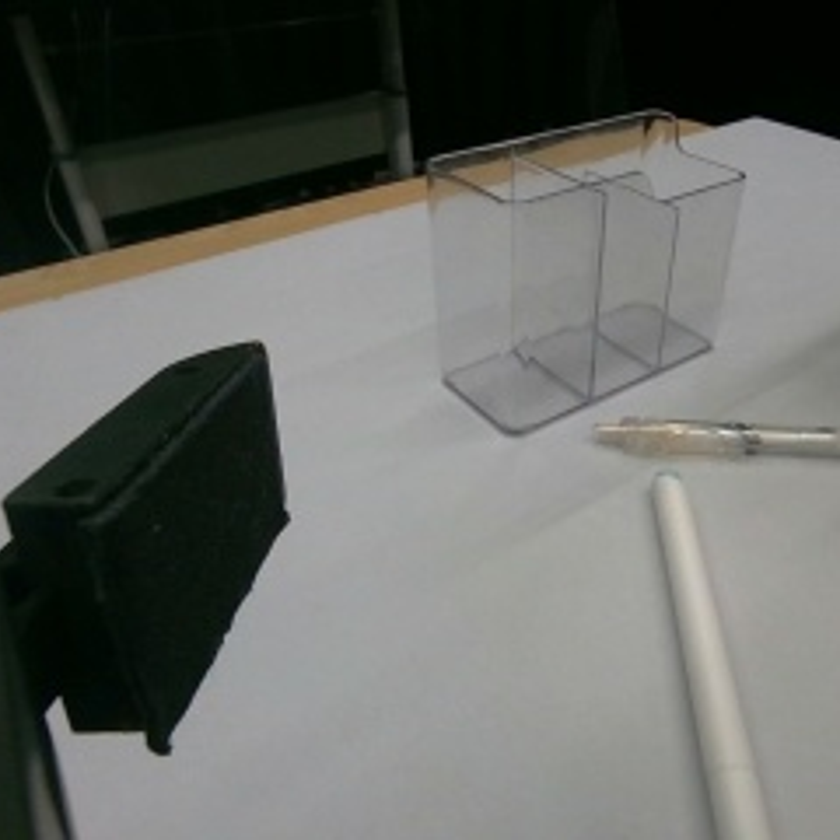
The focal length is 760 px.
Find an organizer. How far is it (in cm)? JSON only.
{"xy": [579, 215], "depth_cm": 27.7}
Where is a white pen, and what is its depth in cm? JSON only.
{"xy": [642, 435], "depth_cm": 31.2}
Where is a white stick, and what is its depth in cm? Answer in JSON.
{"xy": [729, 761], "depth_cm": 19.2}
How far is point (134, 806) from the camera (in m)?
0.192
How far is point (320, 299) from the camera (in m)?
0.424
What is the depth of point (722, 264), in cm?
34.6
